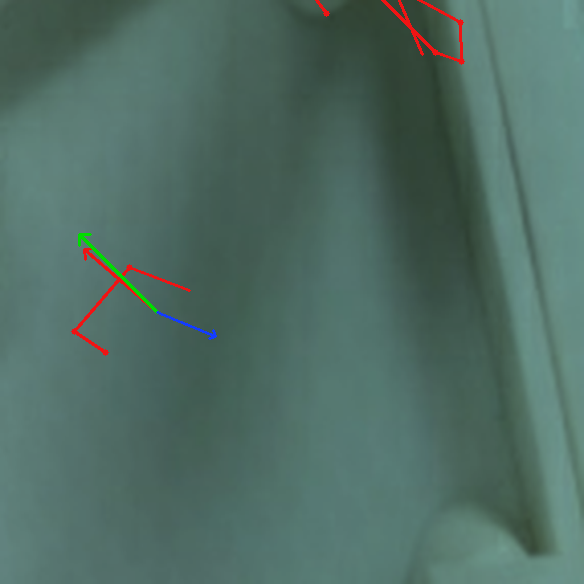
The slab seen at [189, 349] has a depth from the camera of one hundred seventy-nine millimetres.
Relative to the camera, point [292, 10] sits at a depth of one hundred seventy-four millimetres.
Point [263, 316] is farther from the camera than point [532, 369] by twenty-six millimetres.
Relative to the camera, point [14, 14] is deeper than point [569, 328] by twenty-three millimetres.
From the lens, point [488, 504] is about one hundred seventy-nine millimetres away.
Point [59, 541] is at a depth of one hundred eighty-two millimetres.
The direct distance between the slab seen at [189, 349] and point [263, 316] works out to twenty-one millimetres.
